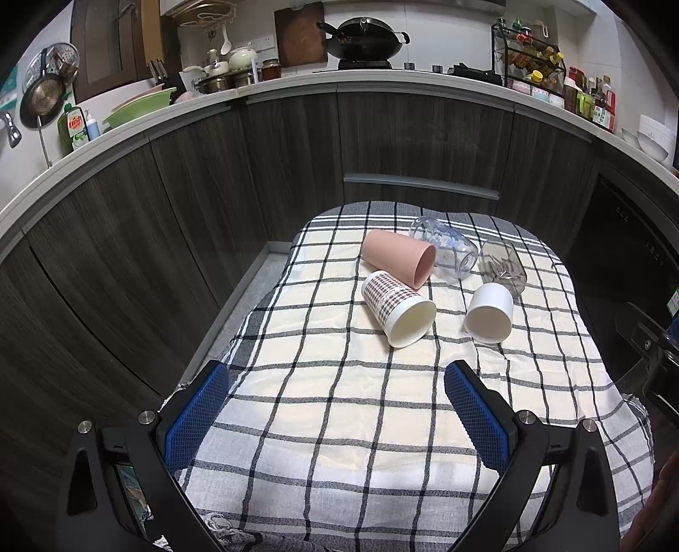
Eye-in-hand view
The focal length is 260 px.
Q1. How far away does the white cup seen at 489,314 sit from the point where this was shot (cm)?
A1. 28.7 cm

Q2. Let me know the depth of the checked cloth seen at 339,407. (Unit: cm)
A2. 27.2 cm

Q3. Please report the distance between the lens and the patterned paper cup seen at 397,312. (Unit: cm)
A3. 28.9 cm

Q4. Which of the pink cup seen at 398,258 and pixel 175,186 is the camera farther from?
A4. pixel 175,186

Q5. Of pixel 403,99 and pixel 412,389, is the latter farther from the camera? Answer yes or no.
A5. no

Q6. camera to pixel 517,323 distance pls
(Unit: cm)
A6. 32.8 cm

